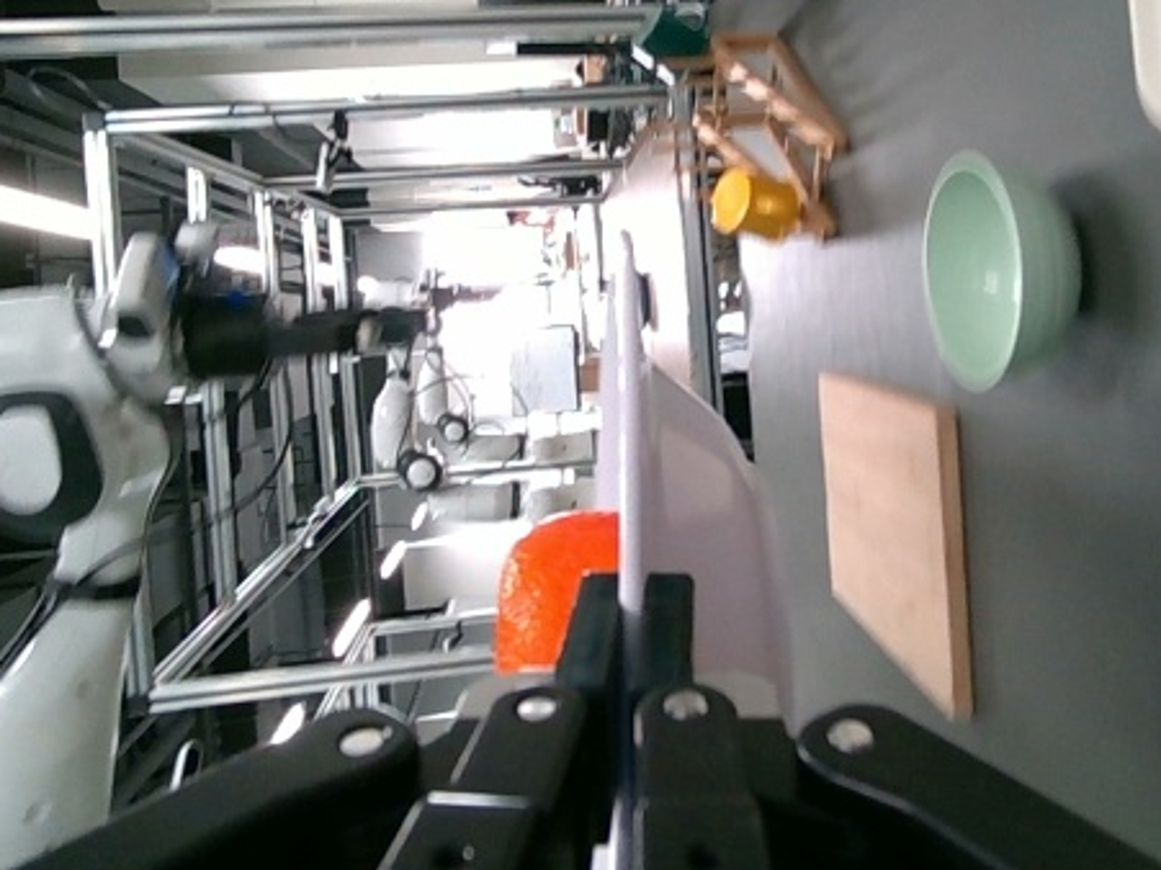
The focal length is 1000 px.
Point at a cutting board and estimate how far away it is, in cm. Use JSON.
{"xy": [889, 438], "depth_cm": 86.4}
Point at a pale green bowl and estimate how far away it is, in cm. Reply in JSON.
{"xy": [979, 263], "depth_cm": 63.2}
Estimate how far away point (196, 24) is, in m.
1.378
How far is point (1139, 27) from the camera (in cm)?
47.5
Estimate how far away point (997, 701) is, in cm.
71.8
